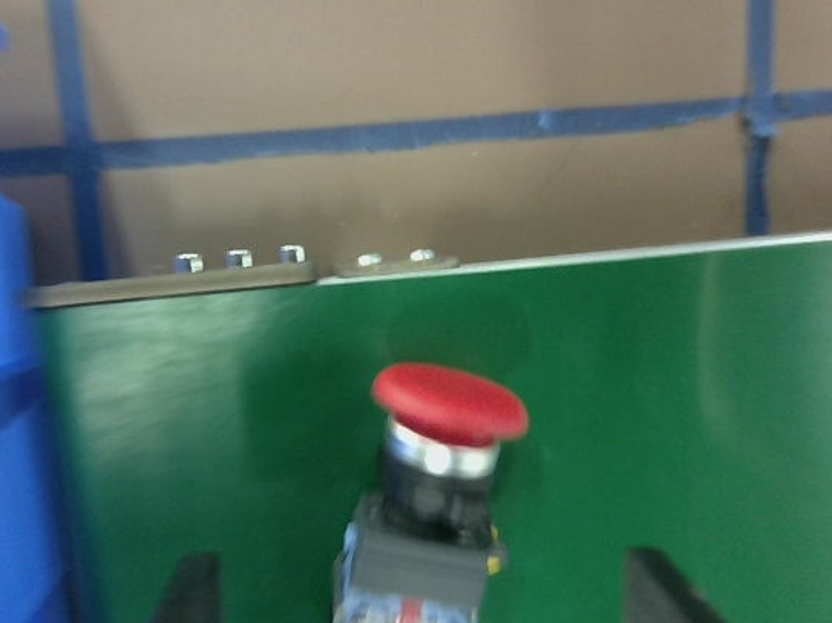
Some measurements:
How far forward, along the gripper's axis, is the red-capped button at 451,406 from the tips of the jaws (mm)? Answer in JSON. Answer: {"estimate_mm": 42}
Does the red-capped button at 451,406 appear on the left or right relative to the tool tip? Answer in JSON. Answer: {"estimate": "right"}
